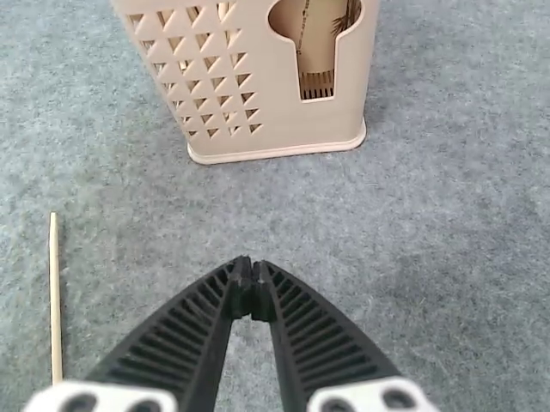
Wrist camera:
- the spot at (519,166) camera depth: 27.9 cm
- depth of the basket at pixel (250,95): 25.3 cm
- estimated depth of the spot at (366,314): 24.1 cm
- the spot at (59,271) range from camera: 27.9 cm
